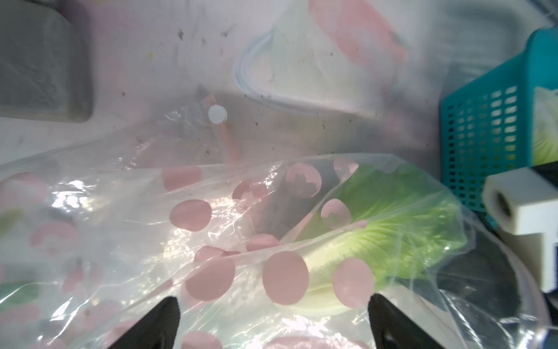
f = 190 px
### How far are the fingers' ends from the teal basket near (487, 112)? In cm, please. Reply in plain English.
Measured at the fingertips, my distance to the teal basket is 34.8 centimeters.

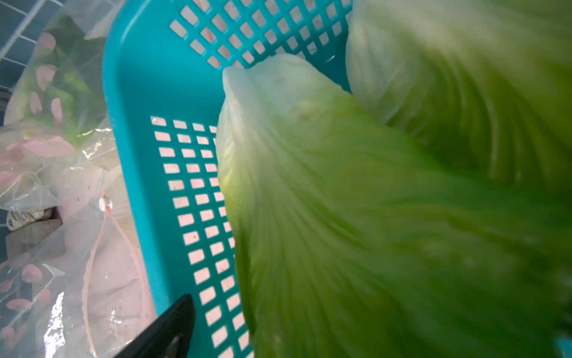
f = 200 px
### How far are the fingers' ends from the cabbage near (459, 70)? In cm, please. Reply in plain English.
Measured at the fingertips, my distance to the cabbage near (459, 70) is 10.8 centimeters.

